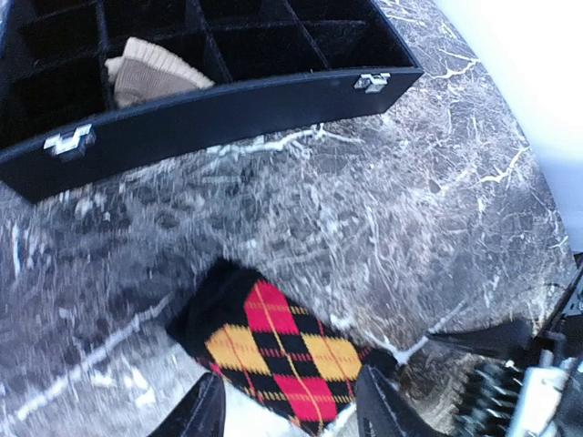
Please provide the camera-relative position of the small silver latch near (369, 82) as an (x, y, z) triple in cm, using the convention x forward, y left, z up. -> [22.6, -6.8, 10.9]
